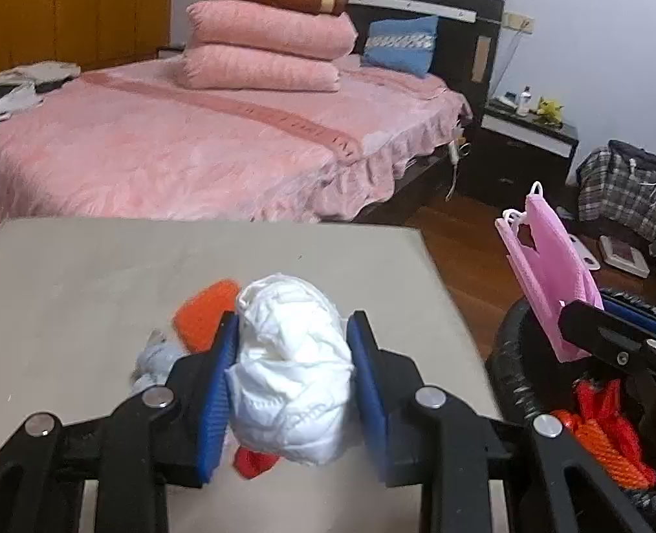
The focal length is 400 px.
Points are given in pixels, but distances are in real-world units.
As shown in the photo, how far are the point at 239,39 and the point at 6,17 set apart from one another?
7.105ft

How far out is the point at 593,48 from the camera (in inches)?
58.75

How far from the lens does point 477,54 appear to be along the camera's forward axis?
1.807 metres

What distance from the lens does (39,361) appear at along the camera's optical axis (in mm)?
271

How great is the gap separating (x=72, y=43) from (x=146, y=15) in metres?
0.759

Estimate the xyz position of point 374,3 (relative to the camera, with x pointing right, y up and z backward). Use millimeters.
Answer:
(307, 1539, -1975)

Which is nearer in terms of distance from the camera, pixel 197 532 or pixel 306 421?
pixel 306 421

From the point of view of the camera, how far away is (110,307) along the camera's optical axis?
34.2 cm

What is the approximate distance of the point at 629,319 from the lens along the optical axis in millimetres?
137

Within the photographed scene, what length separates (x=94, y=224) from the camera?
45.0 centimetres

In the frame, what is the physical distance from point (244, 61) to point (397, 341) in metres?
1.255

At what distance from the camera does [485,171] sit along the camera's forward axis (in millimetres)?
1798

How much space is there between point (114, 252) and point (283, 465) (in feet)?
1.013

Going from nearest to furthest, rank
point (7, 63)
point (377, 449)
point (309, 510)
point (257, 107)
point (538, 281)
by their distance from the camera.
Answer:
point (377, 449) → point (538, 281) → point (309, 510) → point (257, 107) → point (7, 63)

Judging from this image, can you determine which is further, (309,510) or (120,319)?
(120,319)

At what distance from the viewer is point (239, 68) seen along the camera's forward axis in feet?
4.157

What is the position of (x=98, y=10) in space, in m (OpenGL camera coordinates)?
(-1.806, 2.013, -2.288)

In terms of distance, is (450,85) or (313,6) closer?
(313,6)

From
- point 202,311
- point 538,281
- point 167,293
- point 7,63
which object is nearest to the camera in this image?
point 538,281

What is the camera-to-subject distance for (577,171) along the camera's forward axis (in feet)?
5.735

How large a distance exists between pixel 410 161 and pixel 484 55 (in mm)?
1023

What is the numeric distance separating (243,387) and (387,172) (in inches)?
45.89

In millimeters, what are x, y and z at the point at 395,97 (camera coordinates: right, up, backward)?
(298, 709, -1565)
